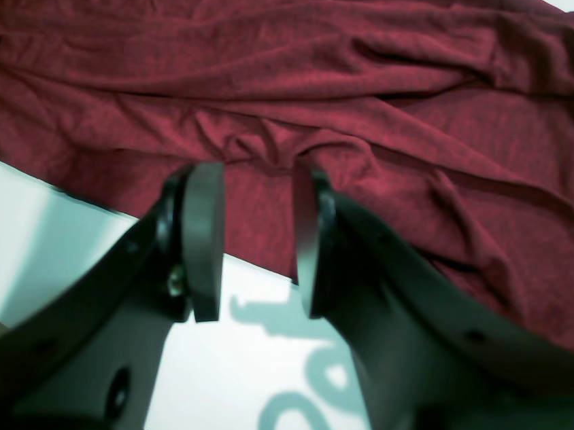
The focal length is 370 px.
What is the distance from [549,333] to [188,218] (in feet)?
0.672

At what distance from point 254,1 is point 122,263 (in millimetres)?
260

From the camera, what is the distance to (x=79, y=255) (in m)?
0.254

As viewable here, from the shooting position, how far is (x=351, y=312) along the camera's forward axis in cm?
8.8

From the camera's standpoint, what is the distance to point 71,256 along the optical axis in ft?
0.836

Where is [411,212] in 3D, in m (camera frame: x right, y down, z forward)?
(0.071, -0.002, 0.222)

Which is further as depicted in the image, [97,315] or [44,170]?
[44,170]

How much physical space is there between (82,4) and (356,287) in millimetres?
329

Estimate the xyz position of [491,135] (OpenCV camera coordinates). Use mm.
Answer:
(118, -47, 227)

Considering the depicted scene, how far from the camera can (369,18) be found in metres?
0.237

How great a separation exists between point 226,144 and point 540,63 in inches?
7.50

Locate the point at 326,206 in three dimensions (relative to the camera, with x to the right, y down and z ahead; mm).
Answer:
(9, -2, 92)

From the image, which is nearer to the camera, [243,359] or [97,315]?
[97,315]

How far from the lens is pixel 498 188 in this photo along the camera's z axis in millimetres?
220

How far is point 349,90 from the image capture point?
23.0 cm

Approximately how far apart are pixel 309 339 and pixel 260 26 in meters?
0.203

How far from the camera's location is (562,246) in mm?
211

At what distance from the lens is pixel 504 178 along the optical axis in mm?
218

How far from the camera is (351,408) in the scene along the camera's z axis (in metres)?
0.212

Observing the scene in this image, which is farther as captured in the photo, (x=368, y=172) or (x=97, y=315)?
(x=368, y=172)

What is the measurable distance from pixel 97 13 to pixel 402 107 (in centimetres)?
24.6
